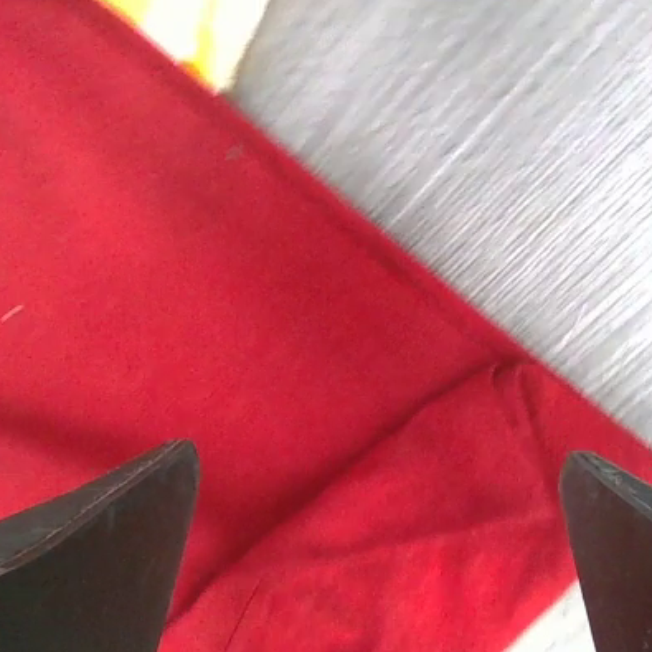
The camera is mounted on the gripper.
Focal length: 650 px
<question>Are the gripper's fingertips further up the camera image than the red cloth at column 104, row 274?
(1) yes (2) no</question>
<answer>2</answer>
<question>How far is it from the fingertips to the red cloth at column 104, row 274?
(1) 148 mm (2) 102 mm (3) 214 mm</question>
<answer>1</answer>
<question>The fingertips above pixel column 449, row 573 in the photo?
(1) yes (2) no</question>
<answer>1</answer>
